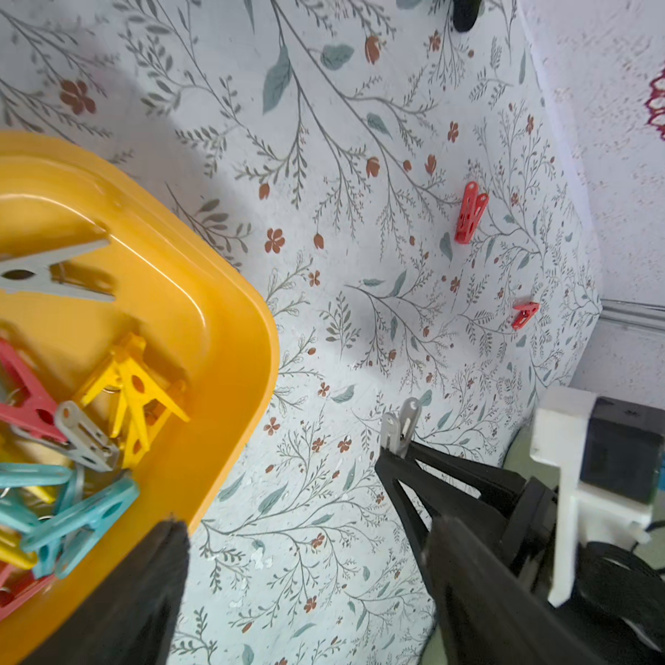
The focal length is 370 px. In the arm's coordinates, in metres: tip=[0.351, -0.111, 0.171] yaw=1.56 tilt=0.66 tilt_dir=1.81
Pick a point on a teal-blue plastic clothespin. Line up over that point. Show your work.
Teal-blue plastic clothespin: at (90, 518)
Spot straight below the gripper: (148, 348)
Error right in the picture ≈ -0.045 m
Error up in the picture ≈ -0.074 m
Picture right, in the arm's axes = (cos(yaw), sin(yaw)) = (cos(1.56), sin(1.56)) = (0.011, 1.000)
Picture up, in the arm's axes = (-sin(yaw), cos(yaw)) = (-1.000, 0.011)
Move = error right × picture right + error up × picture up = -0.045 × (0.011, 1.000) + (-0.074) × (-1.000, 0.011) = (0.074, -0.046) m
New position = tip + move = (0.351, -0.111) + (0.074, -0.046) = (0.425, -0.157) m
Length of the move = √(0.074² + (-0.046)²) = 0.087 m
Lined up already (within 0.02 m)? 0.087 ≥ 0.02, so no
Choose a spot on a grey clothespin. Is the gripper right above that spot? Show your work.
Grey clothespin: at (27, 273)
Spot straight below the gripper: (148, 348)
Error right in the picture ≈ -0.049 m
Error up in the picture ≈ 0.048 m
Picture right, in the arm's axes = (cos(yaw), sin(yaw)) = (cos(1.56), sin(1.56)) = (0.011, 1.000)
Picture up, in the arm's axes = (-sin(yaw), cos(yaw)) = (-1.000, 0.011)
Move = error right × picture right + error up × picture up = -0.049 × (0.011, 1.000) + 0.048 × (-1.000, 0.011) = (-0.049, -0.048) m
New position = tip + move = (0.351, -0.111) + (-0.049, -0.048) = (0.302, -0.159) m
Length of the move = √((-0.049)² + (-0.048)²) = 0.069 m
Lined up (within 0.02 m)? 0.069 ≥ 0.02, so no
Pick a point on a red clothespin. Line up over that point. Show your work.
Red clothespin: at (34, 414)
Spot straight below the gripper: (148, 348)
Error right in the picture ≈ -0.058 m
Error up in the picture ≈ -0.014 m
Picture right, in the arm's axes = (cos(yaw), sin(yaw)) = (cos(1.56), sin(1.56)) = (0.011, 1.000)
Picture up, in the arm's axes = (-sin(yaw), cos(yaw)) = (-1.000, 0.011)
Move = error right × picture right + error up × picture up = -0.058 × (0.011, 1.000) + (-0.014) × (-1.000, 0.011) = (0.013, -0.058) m
New position = tip + move = (0.351, -0.111) + (0.013, -0.058) = (0.364, -0.169) m
Length of the move = √(0.013² + (-0.058)²) = 0.059 m
Lined up already (within 0.02 m)? 0.059 ≥ 0.02, so no
